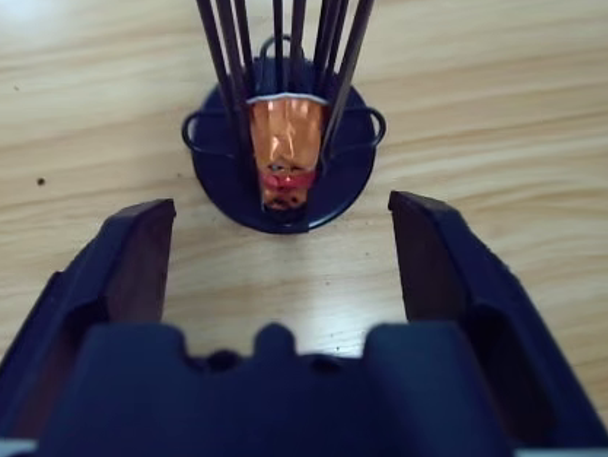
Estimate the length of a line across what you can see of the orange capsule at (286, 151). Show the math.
Real size ≈ 2.5 cm
Opposite edges: (254, 153), (320, 149)
Size in the image = √((320 − 254)² + (153 − 149)²) = 66 px
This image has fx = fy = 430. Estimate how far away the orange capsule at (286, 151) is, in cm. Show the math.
Depth = focal length × real size ÷ size in the image = 430 × 2.5 ÷ 66 = 16.3 cm
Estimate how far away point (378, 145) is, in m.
0.264
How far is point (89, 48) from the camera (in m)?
0.277
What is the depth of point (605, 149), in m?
0.263
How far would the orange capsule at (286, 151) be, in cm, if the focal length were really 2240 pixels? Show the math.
Depth = focal length × real size ÷ size in the image = 2240 × 2.5 ÷ 66 = 84.8 cm
